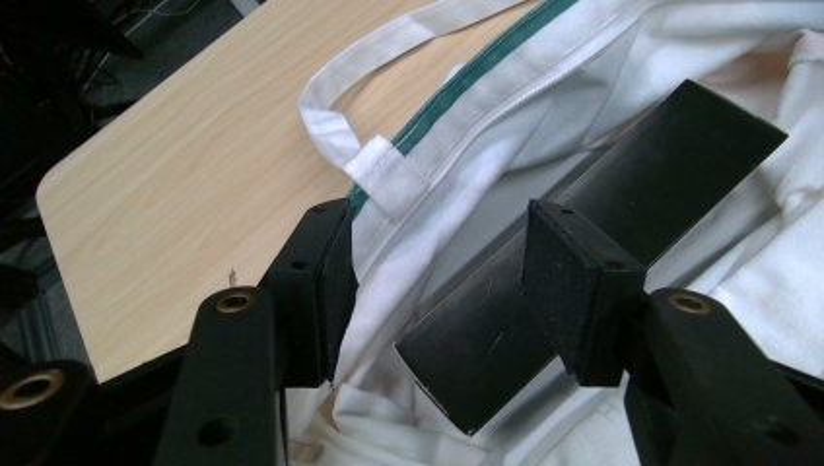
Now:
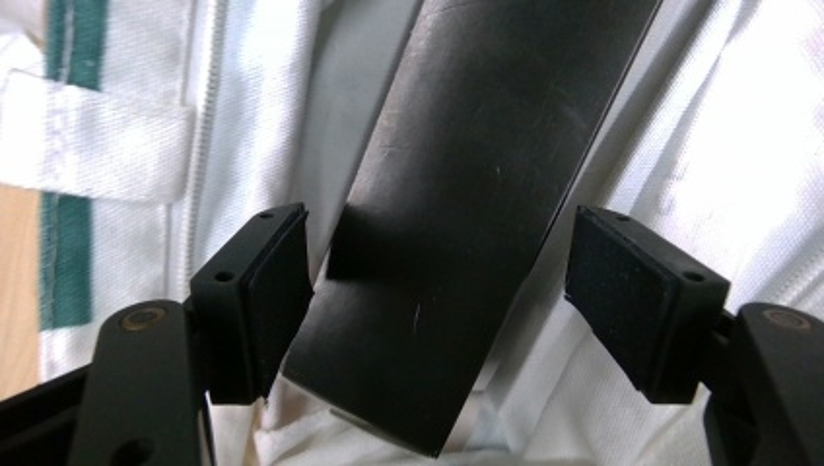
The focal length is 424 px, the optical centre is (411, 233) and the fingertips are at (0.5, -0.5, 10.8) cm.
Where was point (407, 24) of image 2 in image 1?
[547, 191]
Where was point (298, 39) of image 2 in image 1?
[488, 179]
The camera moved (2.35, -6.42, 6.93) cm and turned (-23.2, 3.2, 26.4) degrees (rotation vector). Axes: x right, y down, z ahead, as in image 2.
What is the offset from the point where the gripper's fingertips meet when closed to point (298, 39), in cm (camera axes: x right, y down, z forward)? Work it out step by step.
Match in image 1: (488, 179)
Lens distortion: small
With the camera's turn undone = (488, 179) rotated by (23.2, -3.2, -26.4) degrees = (394, -38)
Parallax in x = 394 - 298 = 96 px
Pixels from centre = 394 - 411 = -17 px
Depth = (focal length * move right - pixels from centre * move ahead) / parallax = (424 * 2.35 - (-17) * 6.93) / 96 = (996.4 - (-117.81)) / 96 = 1114.21 / 96 = 11.6 cm
Right of the camera = (x - centre x) * depth / focal length = (298 - 411) * 11.6 / 424 = -3.1 cm
Down from the camera = (y - centre y) * depth / focal length = (39 - 233) * 11.6 / 424 = -5.3 cm
From the fingertips = (right, down, depth) - fingertips = (-3.1, -5.3, 11.6) - (0.5, -0.5, 10.8) = (-3.6, -4.8, 0.8) cm
Would closing now pinch that exact spot? no
